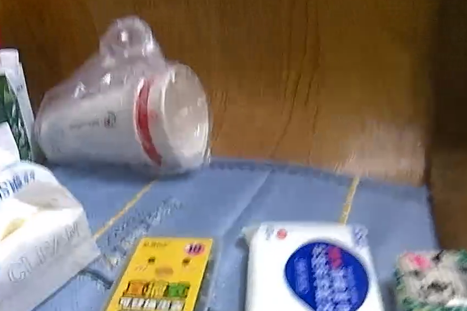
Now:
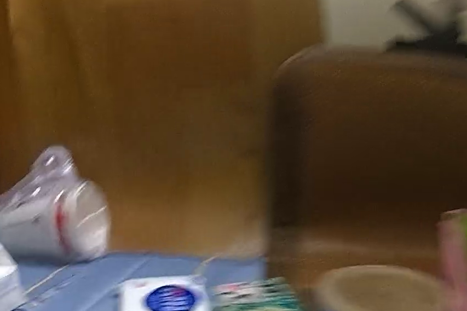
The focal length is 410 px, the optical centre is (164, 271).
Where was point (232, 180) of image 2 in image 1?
[380, 73]
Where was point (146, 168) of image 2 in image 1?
[260, 45]
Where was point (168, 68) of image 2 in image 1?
out of view
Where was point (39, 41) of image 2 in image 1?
out of view
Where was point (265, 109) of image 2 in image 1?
out of view
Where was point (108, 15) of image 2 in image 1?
out of view
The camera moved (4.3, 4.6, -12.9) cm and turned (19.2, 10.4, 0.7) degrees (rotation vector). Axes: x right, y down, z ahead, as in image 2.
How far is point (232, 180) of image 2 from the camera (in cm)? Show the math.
In image 1: (380, 73)
Lens distortion: too large to triangulate
Depth ≈ 48.4 cm
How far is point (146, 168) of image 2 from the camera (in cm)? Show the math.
In image 1: (260, 45)
Lens distortion: too large to triangulate
Depth ≈ 51.2 cm
